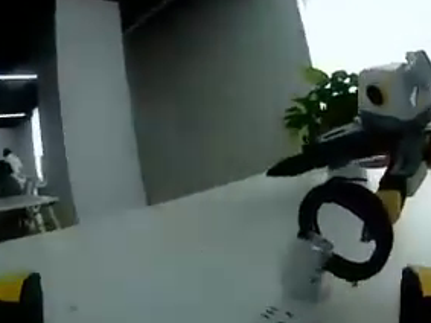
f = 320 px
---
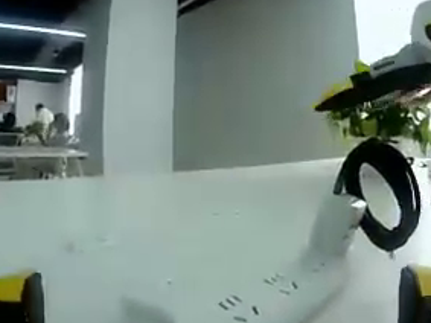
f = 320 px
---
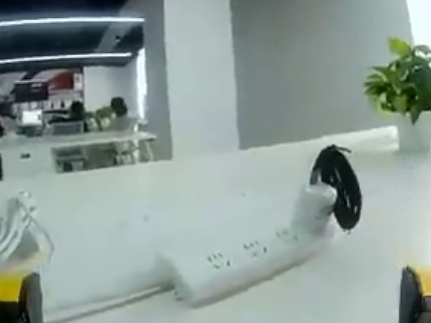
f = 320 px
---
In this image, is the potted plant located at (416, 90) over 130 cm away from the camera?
No
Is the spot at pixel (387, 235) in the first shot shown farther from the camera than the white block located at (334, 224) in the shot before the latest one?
No
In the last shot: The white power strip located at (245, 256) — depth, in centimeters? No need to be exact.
32
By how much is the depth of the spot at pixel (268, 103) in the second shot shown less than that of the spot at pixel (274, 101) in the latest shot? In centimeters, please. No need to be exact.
54
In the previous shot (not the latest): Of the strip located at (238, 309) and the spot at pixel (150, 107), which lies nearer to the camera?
strip located at (238, 309)
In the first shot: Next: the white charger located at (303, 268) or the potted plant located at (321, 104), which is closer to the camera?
white charger
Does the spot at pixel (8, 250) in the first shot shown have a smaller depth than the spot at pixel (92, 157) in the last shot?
Yes
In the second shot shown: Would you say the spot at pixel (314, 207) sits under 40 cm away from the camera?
No
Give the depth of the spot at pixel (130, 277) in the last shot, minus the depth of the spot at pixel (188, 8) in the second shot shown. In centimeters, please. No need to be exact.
-336
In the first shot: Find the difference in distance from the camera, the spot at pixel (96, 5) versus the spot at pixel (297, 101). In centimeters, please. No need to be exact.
171
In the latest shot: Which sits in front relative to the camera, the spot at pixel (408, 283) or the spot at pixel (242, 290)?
spot at pixel (408, 283)
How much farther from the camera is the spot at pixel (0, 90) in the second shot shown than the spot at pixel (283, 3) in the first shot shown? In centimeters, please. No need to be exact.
179
